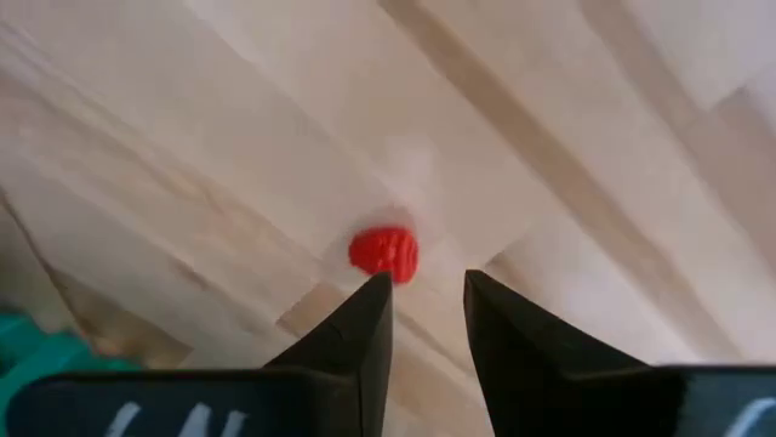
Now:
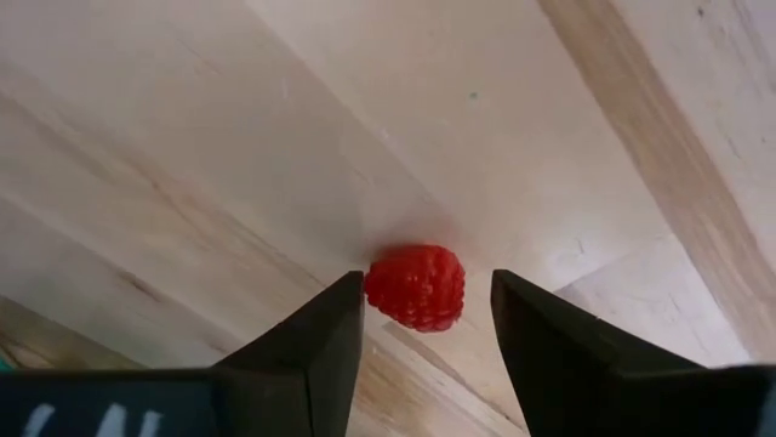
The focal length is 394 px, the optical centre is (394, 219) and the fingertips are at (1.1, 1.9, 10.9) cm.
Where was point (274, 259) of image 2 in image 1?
[285, 244]
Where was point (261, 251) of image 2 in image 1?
[277, 240]
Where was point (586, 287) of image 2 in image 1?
[513, 254]
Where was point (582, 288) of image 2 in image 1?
[510, 255]
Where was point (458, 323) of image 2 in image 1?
[415, 282]
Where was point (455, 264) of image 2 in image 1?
[412, 240]
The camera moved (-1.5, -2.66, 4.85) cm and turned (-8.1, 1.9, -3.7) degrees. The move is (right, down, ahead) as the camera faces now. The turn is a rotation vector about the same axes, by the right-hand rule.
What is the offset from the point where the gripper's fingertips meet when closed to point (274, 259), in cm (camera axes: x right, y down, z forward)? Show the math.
In image 1: (285, 244)
Lens distortion: small
Without the rotation = (285, 244) rotated by (8.1, -1.9, 3.7) degrees = (271, 181)
Shift in y = 181 − 259 = -78 px
Pixels from centre = 181 − 219 = -38 px
Depth = (focal length × move down − pixels from centre × move ahead) / shift = (394 × (-2.66) − (-38) × 4.85) / (-78) = (-1048.04 − (-184.3)) / (-78) = -863.74 / (-78) = 11.1 cm
Right of the camera = (x − centre x) × depth / focal length = (274 − 394) × 11.1 / 394 = -3.4 cm
Down from the camera = (y − centre y) × depth / focal length = (259 − 219) × 11.1 / 394 = 1.1 cm
From the fingertips = (right, down, depth) − fingertips = (-3.4, 1.1, 11.1) − (1.1, 1.9, 10.9) = (-4.5, -0.8, 0.2) cm
Would the fingertips close on that exact spot? maybe
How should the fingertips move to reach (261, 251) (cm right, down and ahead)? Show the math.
In image 1: (277, 240)
Lens distortion: small
Without the rotation = (277, 240) rotated by (8.1, -1.9, 3.7) degrees = (263, 176)
Shift in y = 176 − 251 = -75 px
Pixels from centre = 176 − 219 = -43 px
Depth = (focal length × move down − pixels from centre × move ahead) / shift = (394 × (-2.66) − (-43) × 4.85) / (-75) = (-1048.04 − (-208.55)) / (-75) = -839.49 / (-75) = 11.2 cm
Right of the camera = (x − centre x) × depth / focal length = (261 − 394) × 11.2 / 394 = -3.8 cm
Down from the camera = (y − centre y) × depth / focal length = (251 − 219) × 11.2 / 394 = 0.9 cm
From the fingertips = (right, down, depth) − fingertips = (-3.8, 0.9, 11.2) − (1.1, 1.9, 10.9) = (-4.9, -1.0, 0.3) cm
Would the fingertips close on that exact spot? maybe
